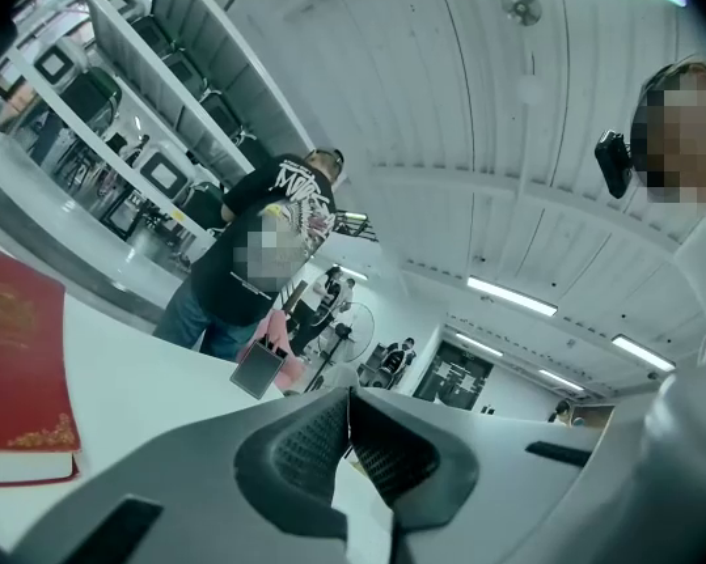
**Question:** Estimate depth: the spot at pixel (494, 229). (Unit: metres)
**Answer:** 2.168

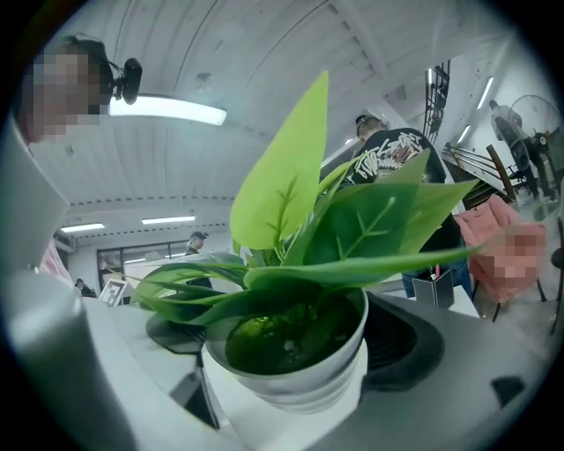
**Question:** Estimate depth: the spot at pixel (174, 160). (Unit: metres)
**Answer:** 1.722

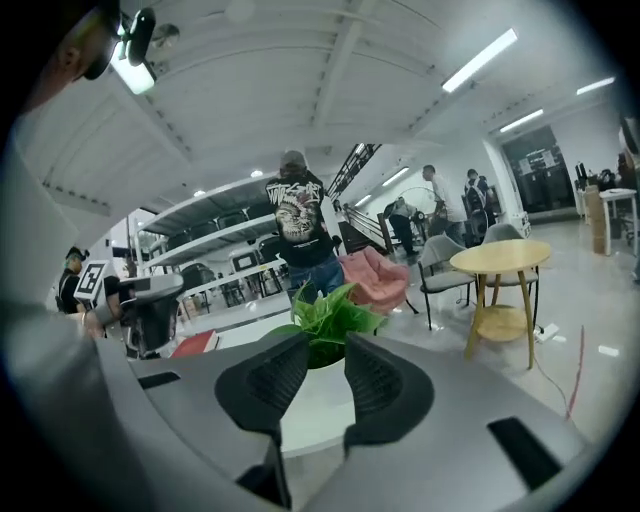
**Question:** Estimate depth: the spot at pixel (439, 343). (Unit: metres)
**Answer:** 1.074

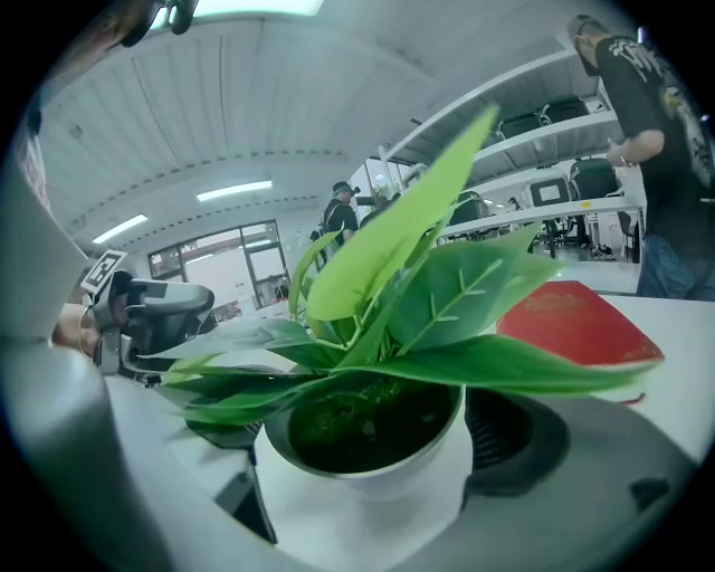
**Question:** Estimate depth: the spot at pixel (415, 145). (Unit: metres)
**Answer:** 1.292

